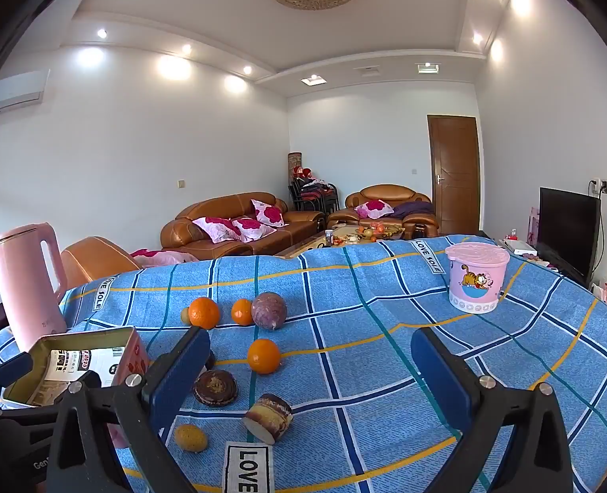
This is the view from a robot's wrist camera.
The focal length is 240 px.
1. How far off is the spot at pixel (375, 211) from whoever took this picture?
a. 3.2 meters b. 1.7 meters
a.
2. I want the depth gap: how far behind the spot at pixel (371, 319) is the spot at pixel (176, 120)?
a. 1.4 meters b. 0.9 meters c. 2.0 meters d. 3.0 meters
c.
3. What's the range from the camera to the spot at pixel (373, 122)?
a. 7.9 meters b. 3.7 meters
b.
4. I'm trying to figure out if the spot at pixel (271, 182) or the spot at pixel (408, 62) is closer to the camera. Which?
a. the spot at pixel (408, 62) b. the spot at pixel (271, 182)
a.
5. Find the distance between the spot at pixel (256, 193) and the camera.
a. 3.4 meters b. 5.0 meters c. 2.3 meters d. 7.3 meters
a.
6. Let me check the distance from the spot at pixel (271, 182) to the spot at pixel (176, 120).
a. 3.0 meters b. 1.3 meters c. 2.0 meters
c.
